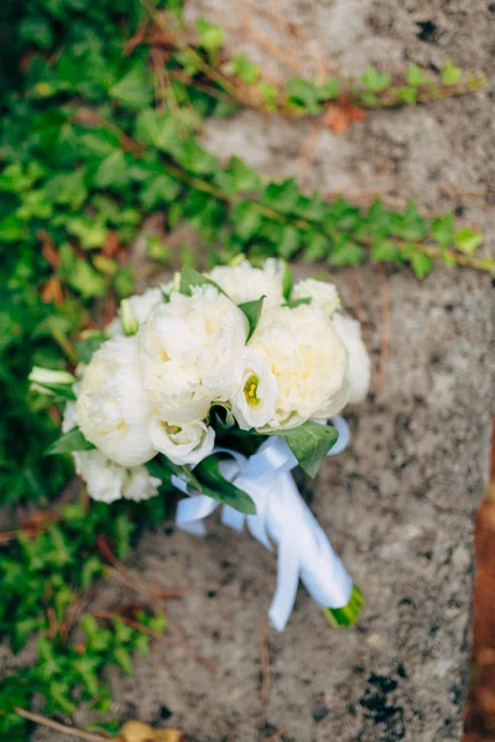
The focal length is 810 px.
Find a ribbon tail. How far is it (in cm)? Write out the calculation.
Location: (285, 585)
Edge pixels: (279, 630), (290, 542)
Span in pixels = √((290 − 279)² + (630 − 542)²) = 89 px
Physical span ≈ 7.7 cm
Depth = focal length × physical span / span in pixels = 810 × 7.7 / 89 = 70.1 cm
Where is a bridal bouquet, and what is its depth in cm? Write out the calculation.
Location: (223, 411)
Edge pixels: (134, 296), (360, 604)
Span in pixels = √((360 − 134)² + (604 − 296)²) = 382 px
Physical span ≈ 28.4 cm
Depth = focal length × physical span / span in pixels = 810 × 28.4 / 382 = 60.2 cm
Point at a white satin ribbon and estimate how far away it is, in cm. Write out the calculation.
Location: (276, 523)
Edge pixels: (227, 449), (333, 607)
Span in pixels = √((333 − 227)² + (607 − 449)²) = 190 px
Physical span ≈ 16.4 cm
Depth = focal length × physical span / span in pixels = 810 × 16.4 / 190 = 69.9 cm
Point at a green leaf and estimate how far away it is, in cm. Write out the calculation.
Location: (308, 444)
Edge pixels: (271, 430), (328, 450)
Span in pixels = √((328 − 271)² + (450 − 430)²) = 60 px
Physical span ≈ 4.5 cm
Depth = focal length × physical span / span in pixels = 810 × 4.5 / 60 = 60.8 cm
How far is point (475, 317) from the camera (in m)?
0.815
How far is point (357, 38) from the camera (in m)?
0.855
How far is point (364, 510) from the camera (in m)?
0.797
